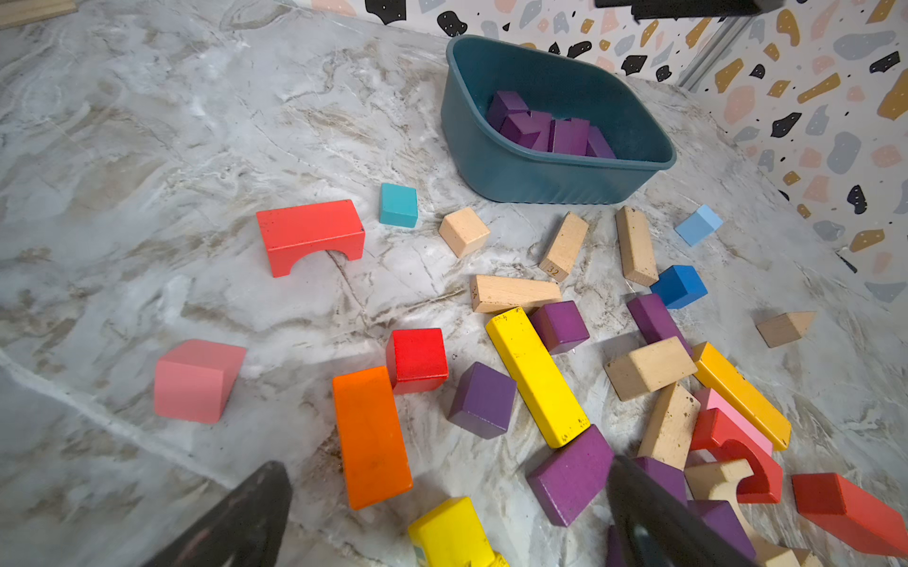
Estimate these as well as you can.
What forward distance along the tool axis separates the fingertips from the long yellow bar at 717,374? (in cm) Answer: The approach-axis offset between the TCP and the long yellow bar at 717,374 is 15 cm.
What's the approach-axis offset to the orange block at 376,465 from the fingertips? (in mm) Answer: The gripper's remaining advance to be level with the orange block at 376,465 is 35 mm.
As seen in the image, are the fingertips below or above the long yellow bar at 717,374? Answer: In the image, the fingertips are below the long yellow bar at 717,374.
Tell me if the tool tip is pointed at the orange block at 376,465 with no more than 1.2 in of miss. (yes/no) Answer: No
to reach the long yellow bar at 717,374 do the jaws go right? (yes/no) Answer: Yes
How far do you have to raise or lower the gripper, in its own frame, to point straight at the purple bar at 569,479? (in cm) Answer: The TCP, moving up or down in the gripper's own frame to center on the purple bar at 569,479, needs to go 9 cm down.
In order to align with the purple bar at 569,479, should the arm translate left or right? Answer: The lateral correction needed for the purple bar at 569,479 is to the right.
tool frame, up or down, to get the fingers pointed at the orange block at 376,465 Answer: To aim directly at the orange block at 376,465, the end effector must shift, in its own frame, down.
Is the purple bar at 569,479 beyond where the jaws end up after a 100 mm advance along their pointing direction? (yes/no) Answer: No
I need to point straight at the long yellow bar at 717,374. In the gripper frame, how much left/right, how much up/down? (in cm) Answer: To center the long yellow bar at 717,374 on the tool axis, the gripper moves 23 cm right and 9 cm down.
